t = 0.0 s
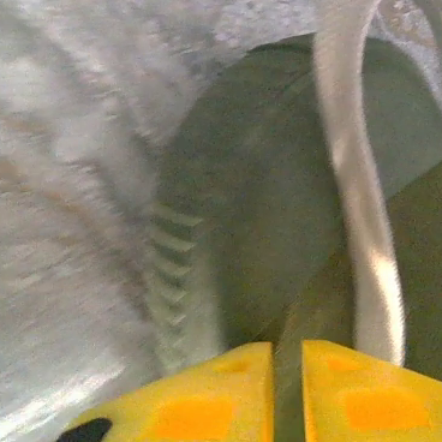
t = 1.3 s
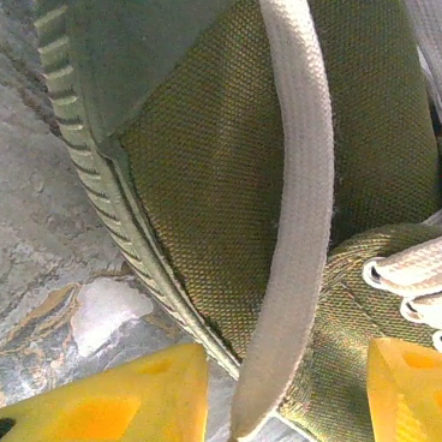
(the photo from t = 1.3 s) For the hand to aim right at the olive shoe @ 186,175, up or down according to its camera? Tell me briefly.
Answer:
Camera frame says up.
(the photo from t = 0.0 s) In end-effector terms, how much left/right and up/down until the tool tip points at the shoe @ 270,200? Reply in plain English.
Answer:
Needs 0.1in to the left and 1.2in up to point at the shoe @ 270,200.
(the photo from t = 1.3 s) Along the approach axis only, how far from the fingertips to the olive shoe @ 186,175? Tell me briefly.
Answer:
0.6in forward.
